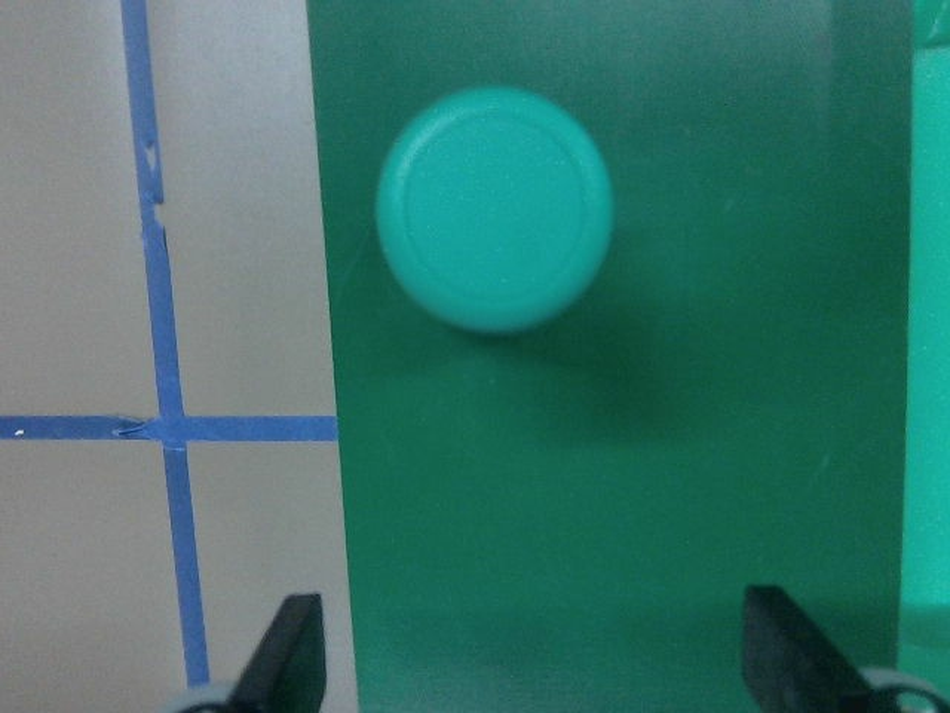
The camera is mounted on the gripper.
[request] how far is the hand from the green round-capped plastic button at (493, 208) at the finger tips
I need it in metres. Just the number.
[reply] 0.090
